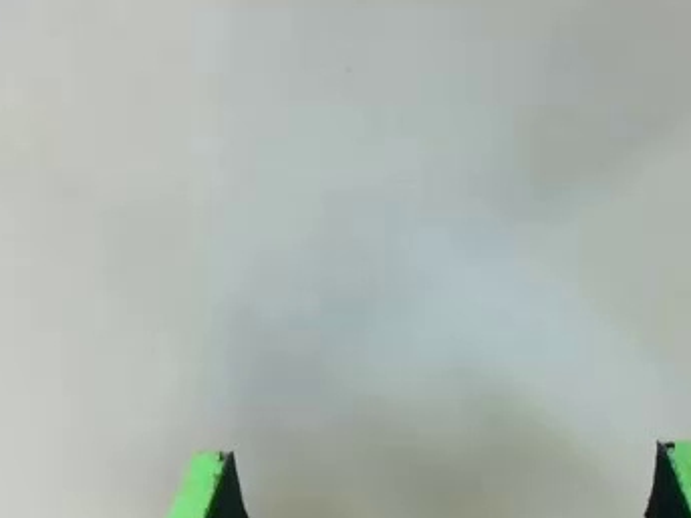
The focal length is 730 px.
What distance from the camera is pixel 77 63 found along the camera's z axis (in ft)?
0.852

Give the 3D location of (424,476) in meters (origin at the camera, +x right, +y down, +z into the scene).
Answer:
(0.026, 0.075, 0.246)

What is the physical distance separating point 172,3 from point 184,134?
0.053 m

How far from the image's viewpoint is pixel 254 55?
0.263 meters

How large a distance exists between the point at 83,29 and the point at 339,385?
0.165 m

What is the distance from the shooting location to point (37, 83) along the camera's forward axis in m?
0.258

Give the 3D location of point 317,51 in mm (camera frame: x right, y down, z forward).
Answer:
(-11, -76, 264)

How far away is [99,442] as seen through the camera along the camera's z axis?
24.3cm

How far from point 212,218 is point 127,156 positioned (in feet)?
0.129

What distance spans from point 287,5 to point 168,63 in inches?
1.94

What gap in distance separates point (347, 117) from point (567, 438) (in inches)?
5.49

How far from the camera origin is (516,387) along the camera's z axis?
25.1 centimetres

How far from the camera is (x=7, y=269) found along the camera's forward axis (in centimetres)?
24.9

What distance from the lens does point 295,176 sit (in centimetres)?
25.8

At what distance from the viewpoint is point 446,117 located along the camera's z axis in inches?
10.35

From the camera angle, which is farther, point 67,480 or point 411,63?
point 411,63

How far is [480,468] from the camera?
0.811ft

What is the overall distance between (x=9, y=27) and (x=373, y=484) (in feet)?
0.727

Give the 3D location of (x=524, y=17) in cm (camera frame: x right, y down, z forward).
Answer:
(6.8, -9.5, 27.0)
